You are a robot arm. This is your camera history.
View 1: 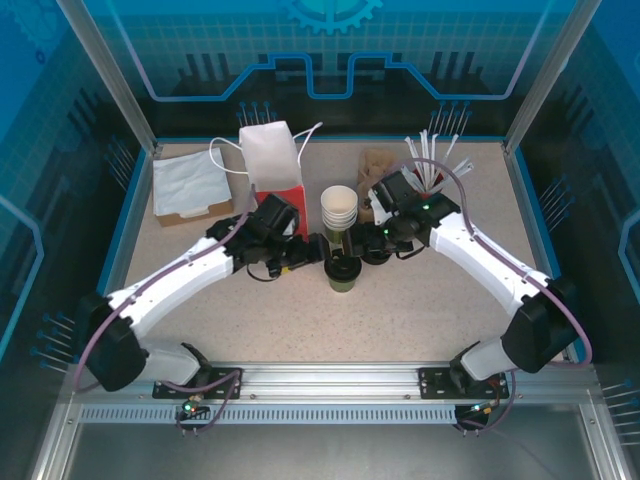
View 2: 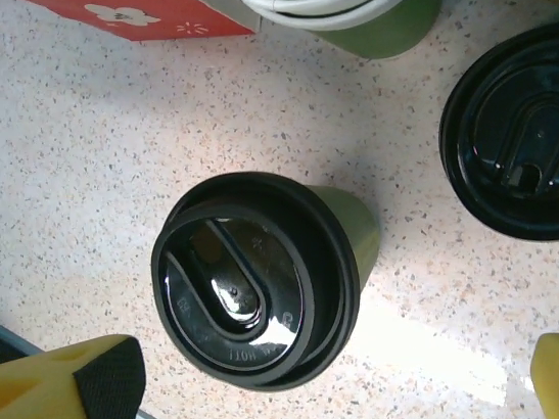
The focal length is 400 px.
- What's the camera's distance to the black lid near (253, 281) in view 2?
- 142mm
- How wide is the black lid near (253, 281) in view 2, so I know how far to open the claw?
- 80mm
